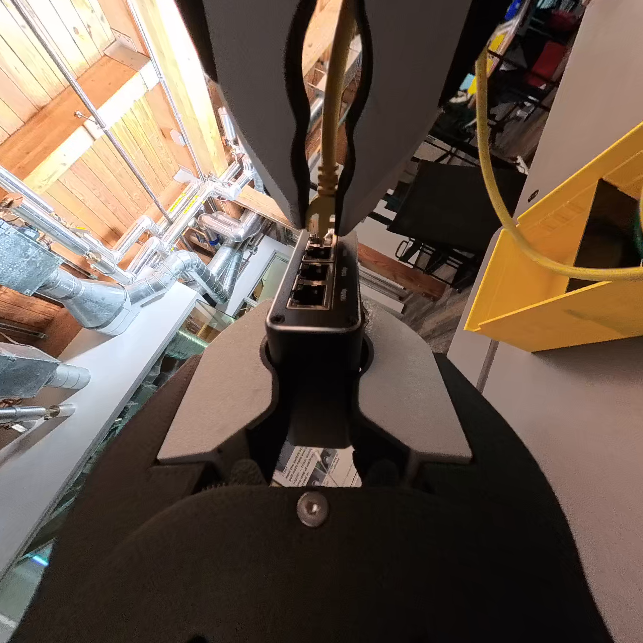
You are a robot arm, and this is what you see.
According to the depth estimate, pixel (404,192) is 3.27 meters from the camera.
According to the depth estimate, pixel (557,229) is 0.42 meters from the camera.
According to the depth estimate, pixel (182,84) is 2.14 meters from the camera.
